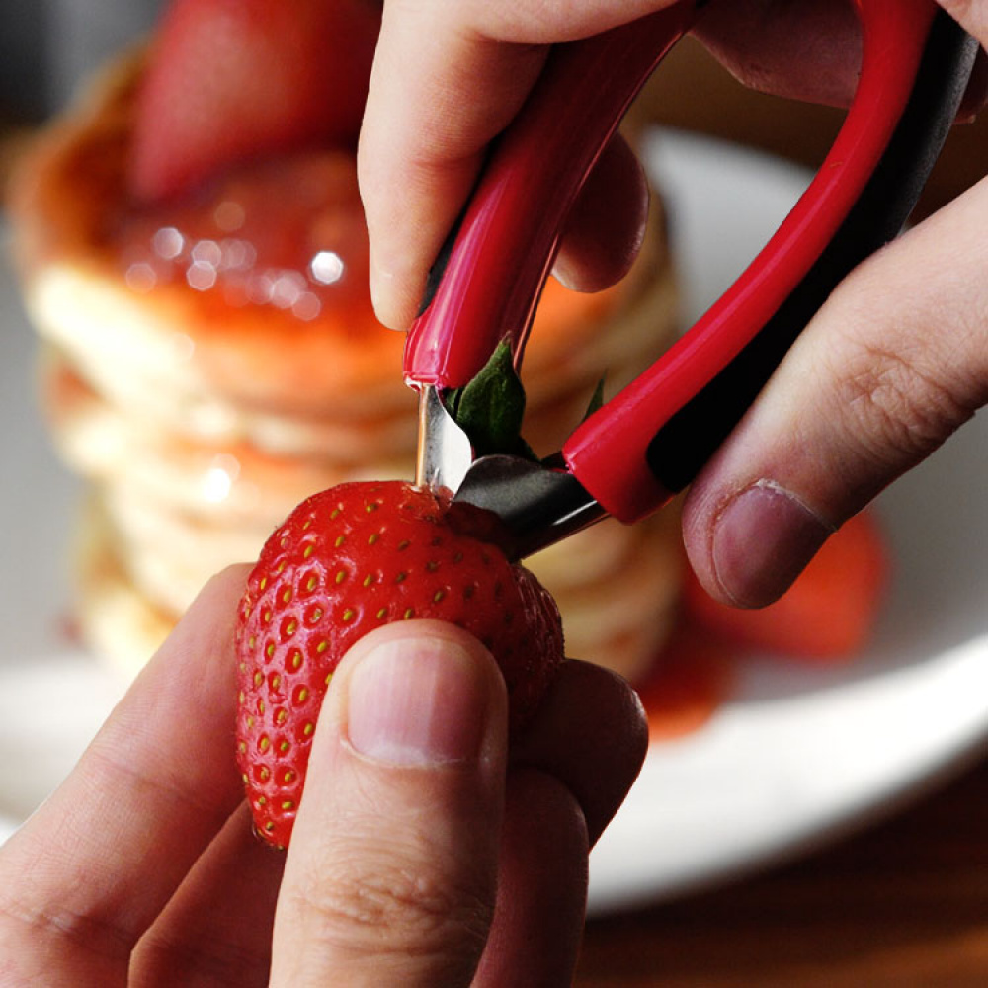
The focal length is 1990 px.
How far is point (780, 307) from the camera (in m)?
0.202
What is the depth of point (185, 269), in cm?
32.4
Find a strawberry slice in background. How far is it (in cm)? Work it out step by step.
Pixel: (811, 600)
Endpoints: (720, 635), (888, 566)
Apparent size = √((888 - 720)² + (635 - 566)²) = 182 px
Physical size ≈ 3.3 cm
Depth = focal length · physical size / apparent size = 1990 · 3.3 / 182 = 36.1 cm
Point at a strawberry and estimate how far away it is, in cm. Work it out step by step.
Pixel: (356, 597)
Endpoints: (237, 718), (486, 537)
Apparent size = √((486 - 237)² + (718 - 537)²) = 308 px
Physical size ≈ 3.1 cm
Depth = focal length · physical size / apparent size = 1990 · 3.1 / 308 = 20.0 cm
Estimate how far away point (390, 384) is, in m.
0.313
